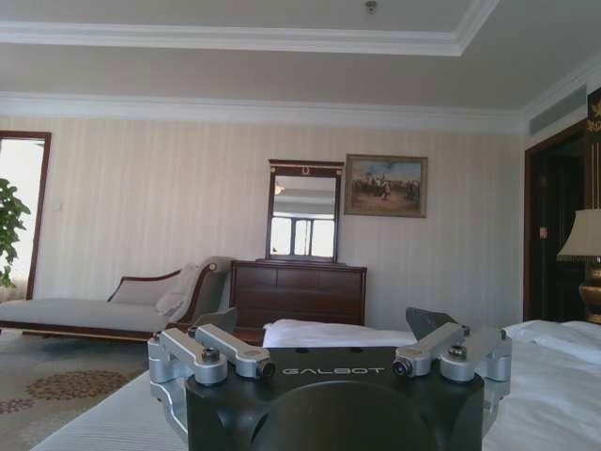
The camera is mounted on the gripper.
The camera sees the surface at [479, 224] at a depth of 3.6 meters.
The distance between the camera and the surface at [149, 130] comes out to 3.8 meters.
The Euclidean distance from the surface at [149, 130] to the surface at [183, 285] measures 1.7 meters.
